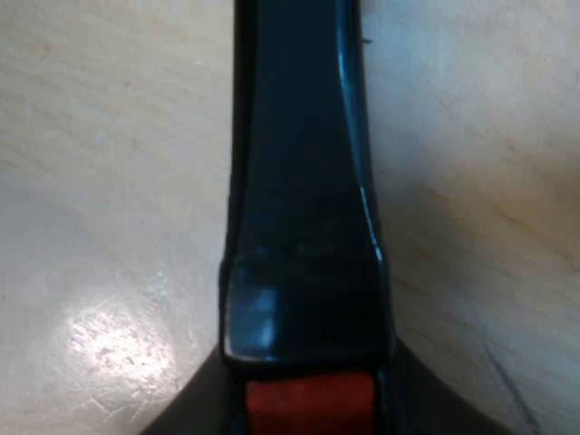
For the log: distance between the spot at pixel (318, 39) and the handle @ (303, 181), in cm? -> 2.3
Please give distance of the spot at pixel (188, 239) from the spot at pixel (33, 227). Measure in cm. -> 3.9
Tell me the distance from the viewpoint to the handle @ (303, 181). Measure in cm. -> 8.5
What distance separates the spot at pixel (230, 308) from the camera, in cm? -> 8.2
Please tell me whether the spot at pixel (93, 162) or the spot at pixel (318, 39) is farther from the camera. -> spot at pixel (93, 162)
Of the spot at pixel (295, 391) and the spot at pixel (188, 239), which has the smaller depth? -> spot at pixel (295, 391)
